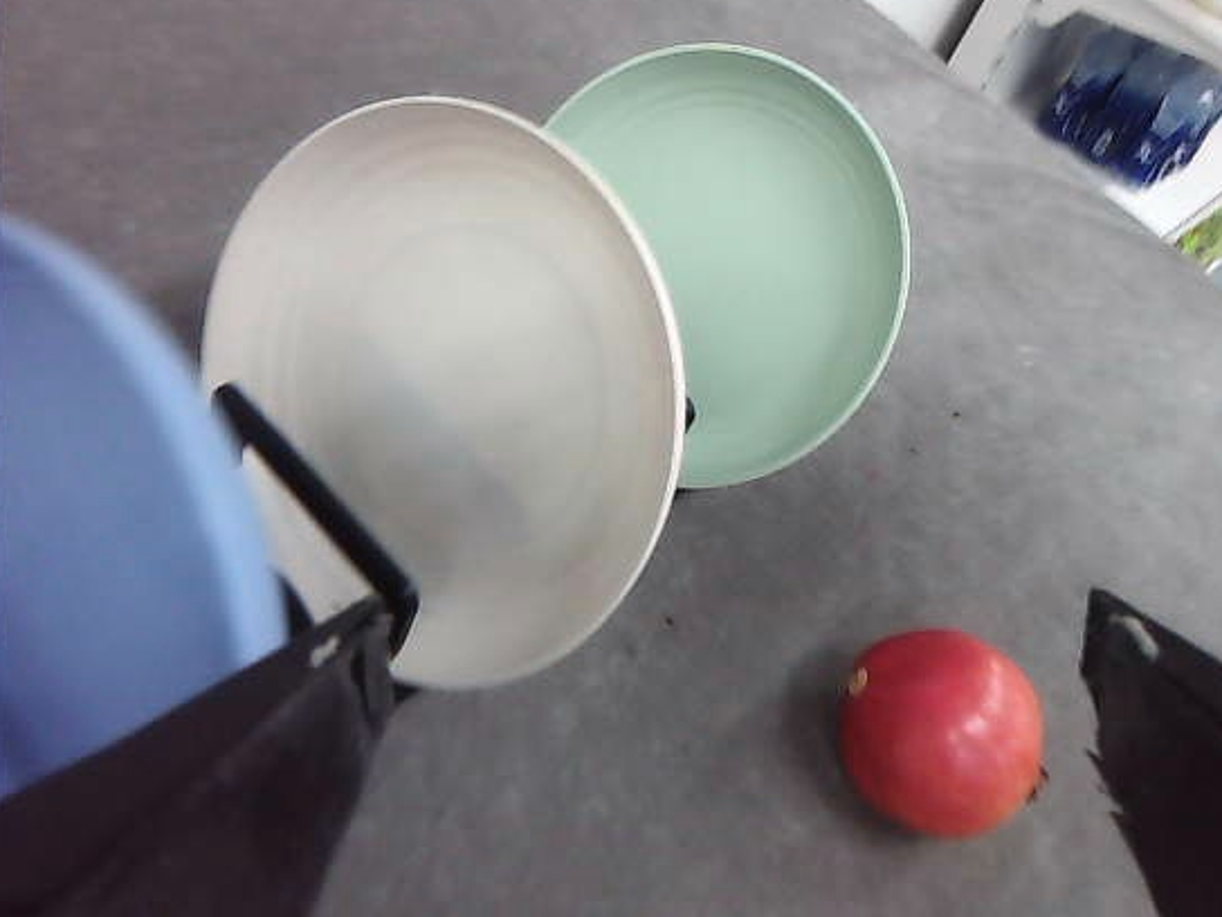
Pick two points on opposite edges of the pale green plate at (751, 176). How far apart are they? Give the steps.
True size ≈ 19.7 cm
Edges: (683, 48), (828, 438)
Apparent size = √((828 - 683)² + (438 - 48)²) = 416 px
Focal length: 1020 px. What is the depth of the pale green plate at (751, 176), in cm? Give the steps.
Distance = focal length · true size / apparent size = 1020 · 19.7 / 416 = 48.3 cm
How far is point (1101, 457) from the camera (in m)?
0.655
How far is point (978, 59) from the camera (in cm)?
168.0
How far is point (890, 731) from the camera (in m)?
0.402
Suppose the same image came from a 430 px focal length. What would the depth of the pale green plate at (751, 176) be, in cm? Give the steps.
Distance = focal length · true size / apparent size = 430 · 19.7 / 416 = 20.4 cm
